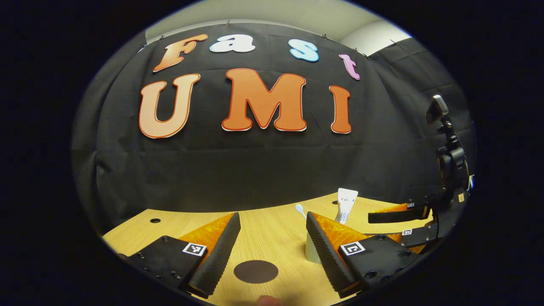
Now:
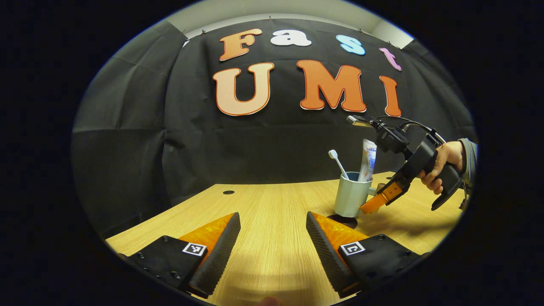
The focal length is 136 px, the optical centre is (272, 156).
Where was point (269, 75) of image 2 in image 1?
[192, 90]
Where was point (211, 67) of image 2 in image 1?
[144, 79]
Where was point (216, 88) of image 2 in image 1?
[141, 104]
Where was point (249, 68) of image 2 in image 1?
[174, 80]
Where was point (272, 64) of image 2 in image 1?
[198, 76]
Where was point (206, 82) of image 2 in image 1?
[137, 97]
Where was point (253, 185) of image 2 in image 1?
[178, 215]
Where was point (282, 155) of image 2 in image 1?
[202, 184]
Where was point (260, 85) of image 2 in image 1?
[180, 101]
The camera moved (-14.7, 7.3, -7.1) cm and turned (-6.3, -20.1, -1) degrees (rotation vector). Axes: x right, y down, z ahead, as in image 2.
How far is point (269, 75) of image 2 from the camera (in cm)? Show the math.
Same point in image 1: (192, 90)
Lens distortion: too large to triangulate
Depth by eye ≈ 54.9 cm
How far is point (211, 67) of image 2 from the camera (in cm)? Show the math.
Same point in image 1: (144, 79)
Lens distortion: too large to triangulate
Depth by eye ≈ 54.7 cm
